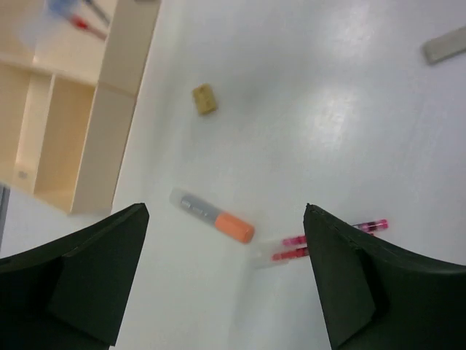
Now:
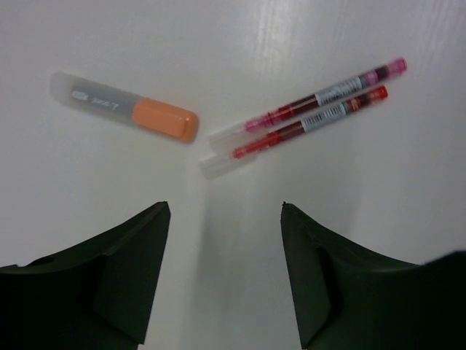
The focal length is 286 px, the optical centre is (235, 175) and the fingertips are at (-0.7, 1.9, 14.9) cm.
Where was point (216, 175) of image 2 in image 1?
[261, 267]
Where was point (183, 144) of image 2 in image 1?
[242, 245]
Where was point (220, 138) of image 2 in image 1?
[266, 245]
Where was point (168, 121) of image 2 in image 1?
[236, 229]
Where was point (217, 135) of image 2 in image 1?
[264, 244]
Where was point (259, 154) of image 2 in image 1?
[290, 260]
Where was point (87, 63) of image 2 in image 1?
[195, 186]
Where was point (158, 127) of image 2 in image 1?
[229, 233]
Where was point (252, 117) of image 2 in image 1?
[288, 236]
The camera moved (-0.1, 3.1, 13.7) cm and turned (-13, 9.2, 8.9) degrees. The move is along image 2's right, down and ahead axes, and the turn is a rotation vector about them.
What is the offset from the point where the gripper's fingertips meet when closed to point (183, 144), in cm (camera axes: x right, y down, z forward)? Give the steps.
Same point in image 1: (242, 245)
Lens distortion: small
With the camera's turn undone = (242, 245) rotated by (13, -9.2, -8.9) degrees = (202, 181)
Shift in y = 181 - 144 = 37 px
Pixels from centre = 181 - 175 = 6 px
Depth = (focal length * move down - pixels from centre * move ahead) / shift = (286 * 3.1 - 6 * 13.7) / 37 = (886.6 - 82.2) / 37 = 804.4 / 37 = 21.7 cm
Right of the camera = (x - centre x) * depth / focal length = (183 - 235) * 21.7 / 286 = -3.9 cm
Down from the camera = (y - centre y) * depth / focal length = (144 - 175) * 21.7 / 286 = -2.4 cm
From the fingertips = (right, down, depth) - fingertips = (-3.9, -2.4, 21.7) - (-0.7, 1.9, 14.9) = (-3.2, -4.3, 6.8) cm
Is that point where the fingertips would close? no
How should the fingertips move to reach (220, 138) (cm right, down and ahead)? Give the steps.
Same point in image 1: (266, 245)
Lens distortion: small
With the camera's turn undone = (266, 245) rotated by (13, -9.2, -8.9) degrees = (225, 177)
Shift in y = 177 - 138 = 39 px
Pixels from centre = 177 - 175 = 2 px
Depth = (focal length * move down - pixels from centre * move ahead) / shift = (286 * 3.1 - 2 * 13.7) / 39 = (886.6 - 27.4) / 39 = 859.2 / 39 = 22.0 cm
Right of the camera = (x - centre x) * depth / focal length = (220 - 235) * 22.0 / 286 = -1.2 cm
Down from the camera = (y - centre y) * depth / focal length = (138 - 175) * 22.0 / 286 = -2.8 cm
From the fingertips = (right, down, depth) - fingertips = (-1.2, -2.8, 22.0) - (-0.7, 1.9, 14.9) = (-0.5, -4.7, 7.1) cm
Is that point where the fingertips would close? no
